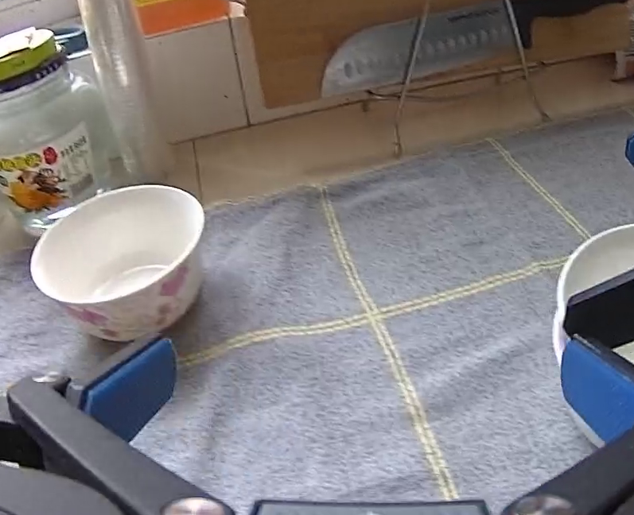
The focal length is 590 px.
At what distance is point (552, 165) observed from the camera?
0.430m

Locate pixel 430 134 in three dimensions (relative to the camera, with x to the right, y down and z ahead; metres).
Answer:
(0.096, -0.104, 0.490)

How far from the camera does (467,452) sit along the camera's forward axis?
0.257m

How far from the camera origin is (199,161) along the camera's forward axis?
0.514m

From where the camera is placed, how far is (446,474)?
250mm

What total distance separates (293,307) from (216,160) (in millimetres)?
212

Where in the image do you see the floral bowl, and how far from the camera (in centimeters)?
(120, 260), 37.9 centimeters

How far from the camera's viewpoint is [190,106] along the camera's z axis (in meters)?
0.529

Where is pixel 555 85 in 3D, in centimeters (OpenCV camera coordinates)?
(24.0, -17.1, 54.5)

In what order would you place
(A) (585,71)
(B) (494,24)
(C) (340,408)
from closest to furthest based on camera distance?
(C) (340,408)
(B) (494,24)
(A) (585,71)

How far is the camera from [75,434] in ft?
0.277

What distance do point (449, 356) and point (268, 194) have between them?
0.650 ft

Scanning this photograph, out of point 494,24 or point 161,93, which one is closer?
point 494,24

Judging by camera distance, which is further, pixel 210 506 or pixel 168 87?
pixel 168 87

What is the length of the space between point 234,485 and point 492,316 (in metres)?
0.166

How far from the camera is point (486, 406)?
0.900 feet

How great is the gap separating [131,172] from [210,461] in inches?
11.56

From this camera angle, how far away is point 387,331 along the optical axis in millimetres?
324
